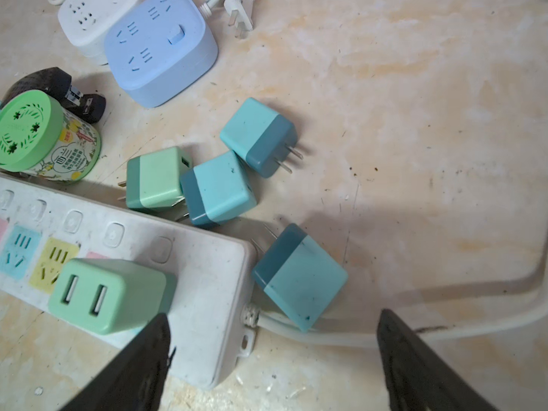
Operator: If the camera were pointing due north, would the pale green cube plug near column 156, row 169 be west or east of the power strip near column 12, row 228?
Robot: east
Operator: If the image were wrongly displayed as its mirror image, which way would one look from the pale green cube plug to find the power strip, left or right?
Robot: right
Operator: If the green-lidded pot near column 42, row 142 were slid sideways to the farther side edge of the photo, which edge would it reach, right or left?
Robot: right
